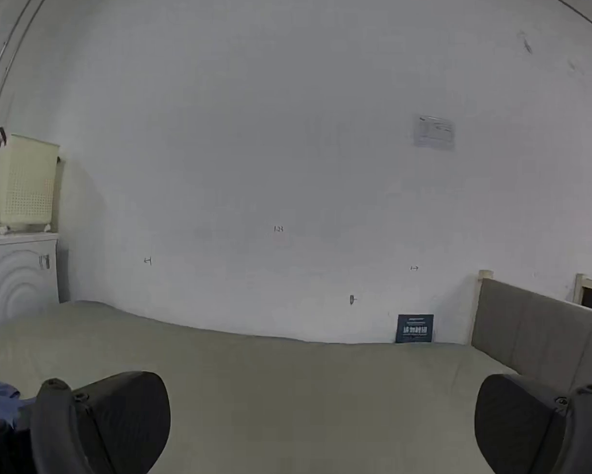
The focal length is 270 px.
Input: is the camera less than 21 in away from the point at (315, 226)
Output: No.
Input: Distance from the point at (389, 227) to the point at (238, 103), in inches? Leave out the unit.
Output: 35.1
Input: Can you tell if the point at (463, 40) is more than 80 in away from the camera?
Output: No.
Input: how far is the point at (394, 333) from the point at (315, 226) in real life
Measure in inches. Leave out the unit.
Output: 23.7
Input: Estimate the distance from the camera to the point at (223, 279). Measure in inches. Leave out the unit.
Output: 46.9
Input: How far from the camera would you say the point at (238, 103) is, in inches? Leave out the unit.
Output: 46.0
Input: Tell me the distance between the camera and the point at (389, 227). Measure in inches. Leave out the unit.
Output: 44.7
